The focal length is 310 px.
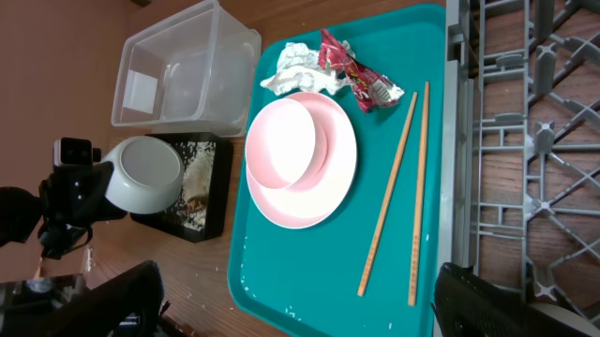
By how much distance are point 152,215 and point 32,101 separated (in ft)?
1.467

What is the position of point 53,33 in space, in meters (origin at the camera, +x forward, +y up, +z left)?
(0.775, 0.345, 0.626)

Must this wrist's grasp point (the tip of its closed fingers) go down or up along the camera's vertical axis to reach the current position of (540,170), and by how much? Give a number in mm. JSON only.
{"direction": "up", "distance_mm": 32}

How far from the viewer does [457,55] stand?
247 mm

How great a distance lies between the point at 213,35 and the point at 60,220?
330 mm

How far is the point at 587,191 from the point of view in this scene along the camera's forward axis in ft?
0.801

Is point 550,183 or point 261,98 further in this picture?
point 261,98

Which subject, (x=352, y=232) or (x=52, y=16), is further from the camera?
(x=52, y=16)

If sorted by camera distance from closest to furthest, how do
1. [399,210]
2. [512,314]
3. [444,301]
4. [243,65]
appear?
[512,314] → [444,301] → [399,210] → [243,65]

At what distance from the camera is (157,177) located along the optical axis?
0.423m

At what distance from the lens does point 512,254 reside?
0.268 meters

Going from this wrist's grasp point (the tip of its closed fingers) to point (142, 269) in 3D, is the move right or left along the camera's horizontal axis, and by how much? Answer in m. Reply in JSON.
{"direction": "left", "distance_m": 0.044}

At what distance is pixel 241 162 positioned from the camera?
0.512 meters

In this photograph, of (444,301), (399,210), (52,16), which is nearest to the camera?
(444,301)

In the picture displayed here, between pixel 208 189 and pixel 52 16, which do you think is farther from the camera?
pixel 52 16

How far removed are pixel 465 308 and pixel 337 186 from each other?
29.8 cm

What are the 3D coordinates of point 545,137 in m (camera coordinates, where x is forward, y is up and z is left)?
(0.214, 0.022, -0.177)

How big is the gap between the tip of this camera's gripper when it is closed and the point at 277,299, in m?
0.365

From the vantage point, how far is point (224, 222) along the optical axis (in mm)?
520

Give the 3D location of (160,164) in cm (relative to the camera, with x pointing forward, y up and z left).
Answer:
(43.4, 0.4, 19.5)

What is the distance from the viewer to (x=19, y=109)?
734mm

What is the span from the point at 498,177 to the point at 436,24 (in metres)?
0.181

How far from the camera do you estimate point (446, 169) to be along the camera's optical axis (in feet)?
0.730

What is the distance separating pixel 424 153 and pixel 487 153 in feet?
0.192

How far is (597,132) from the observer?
0.244 m

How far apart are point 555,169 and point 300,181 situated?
249mm

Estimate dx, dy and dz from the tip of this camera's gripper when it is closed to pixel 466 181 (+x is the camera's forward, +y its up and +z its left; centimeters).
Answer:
(15.5, 2.3, -14.0)
